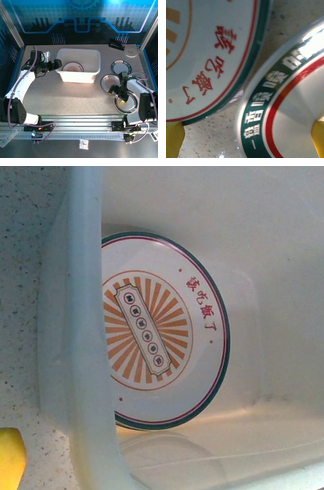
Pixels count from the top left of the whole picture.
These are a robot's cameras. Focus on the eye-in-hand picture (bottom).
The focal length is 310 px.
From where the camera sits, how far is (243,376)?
0.391 m

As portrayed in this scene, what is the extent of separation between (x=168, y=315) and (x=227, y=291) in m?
0.119

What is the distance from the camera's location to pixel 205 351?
31.7cm

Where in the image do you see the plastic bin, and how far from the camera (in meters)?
(80, 302), 0.108 meters

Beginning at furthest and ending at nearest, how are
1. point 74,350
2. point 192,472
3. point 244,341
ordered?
1. point 244,341
2. point 192,472
3. point 74,350

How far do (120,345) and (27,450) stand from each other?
11.1cm

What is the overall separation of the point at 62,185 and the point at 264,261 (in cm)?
24.5

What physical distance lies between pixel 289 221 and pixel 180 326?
0.153 metres

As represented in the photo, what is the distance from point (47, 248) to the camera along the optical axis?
278 mm

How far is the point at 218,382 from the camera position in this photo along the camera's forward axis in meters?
0.310

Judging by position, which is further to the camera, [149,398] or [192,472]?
[149,398]

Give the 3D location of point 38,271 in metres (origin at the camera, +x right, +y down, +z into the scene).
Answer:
(-0.109, -0.050, 0.279)

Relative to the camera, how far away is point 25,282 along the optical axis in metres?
0.272

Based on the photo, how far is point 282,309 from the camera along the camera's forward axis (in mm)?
387

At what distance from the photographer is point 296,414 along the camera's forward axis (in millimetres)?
360

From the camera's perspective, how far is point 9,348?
10.04 inches

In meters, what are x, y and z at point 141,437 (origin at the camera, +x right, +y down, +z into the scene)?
(-0.019, 0.100, 0.284)

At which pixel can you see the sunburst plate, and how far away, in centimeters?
[157,329], 29.6 centimeters

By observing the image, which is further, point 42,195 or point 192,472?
point 42,195
